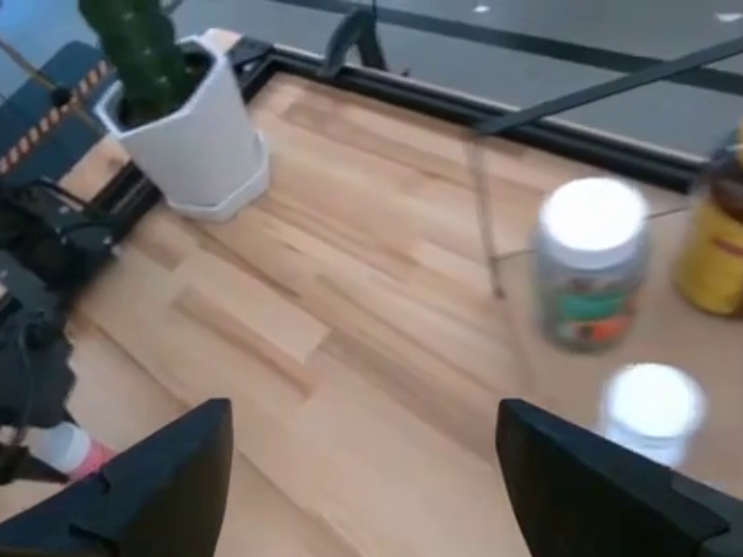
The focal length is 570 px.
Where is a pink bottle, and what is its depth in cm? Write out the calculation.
Position in the image: (61, 444)
Endpoints: (57, 470), (81, 429)
Apparent span = sqrt((81 - 57)^2 + (470 - 429)^2) = 48 px
True span: about 3.7 cm
Distance = focal length * true span / apparent span = 570 * 3.7 / 48 = 43.9 cm
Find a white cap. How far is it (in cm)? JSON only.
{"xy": [595, 211], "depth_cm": 30.4}
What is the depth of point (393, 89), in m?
0.625
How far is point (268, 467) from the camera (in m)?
0.477
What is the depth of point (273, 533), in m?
0.450
